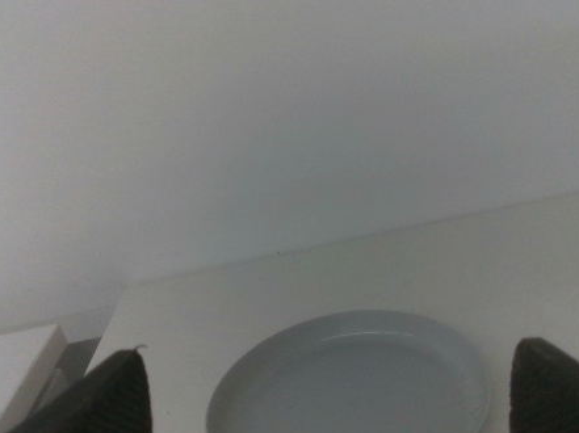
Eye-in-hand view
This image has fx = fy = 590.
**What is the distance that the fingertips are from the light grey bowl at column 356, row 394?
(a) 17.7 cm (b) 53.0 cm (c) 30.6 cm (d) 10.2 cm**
c

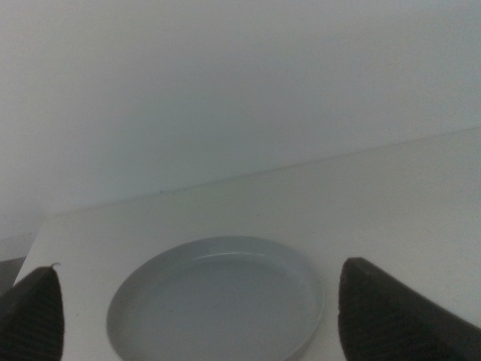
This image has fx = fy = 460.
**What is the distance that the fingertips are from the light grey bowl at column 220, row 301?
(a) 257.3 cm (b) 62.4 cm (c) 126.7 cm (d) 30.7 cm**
d

